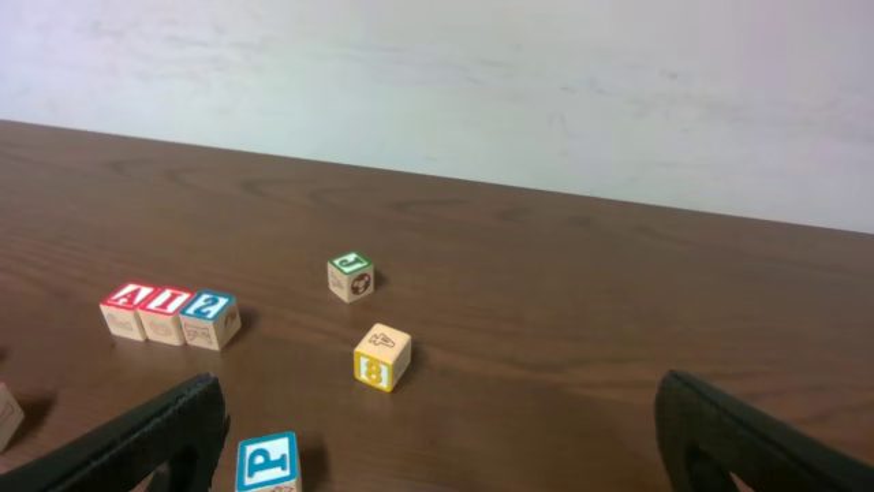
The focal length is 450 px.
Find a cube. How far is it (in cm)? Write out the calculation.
Pixel: (350, 267)
Opposite edges: (342, 256), (360, 297)
Span in pixels = sqrt((360 - 342)**2 + (297 - 256)**2) = 45 px
Actual span ~ 4.0 cm
Distance = focal length * actual span / span in pixels = 450 * 4.0 / 45 = 40.0 cm
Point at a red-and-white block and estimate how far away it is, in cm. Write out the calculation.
Pixel: (119, 306)
Opposite edges: (119, 334), (133, 283)
Span in pixels = sqrt((133 - 119)**2 + (334 - 283)**2) = 53 px
Actual span ~ 3.9 cm
Distance = focal length * actual span / span in pixels = 450 * 3.9 / 53 = 33.1 cm
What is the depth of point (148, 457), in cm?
7.3
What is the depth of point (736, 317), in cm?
40.8
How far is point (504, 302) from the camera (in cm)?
40.3
